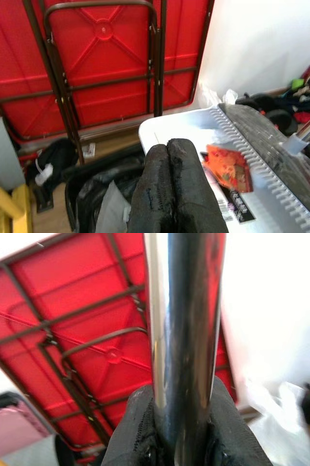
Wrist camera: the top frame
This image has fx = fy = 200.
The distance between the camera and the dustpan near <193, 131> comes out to 0.309 m.
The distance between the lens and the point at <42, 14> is 0.561 m.
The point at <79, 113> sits 0.850 m from the camera.
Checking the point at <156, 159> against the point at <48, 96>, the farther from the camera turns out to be the point at <48, 96>.
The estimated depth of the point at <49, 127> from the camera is 0.846 m.
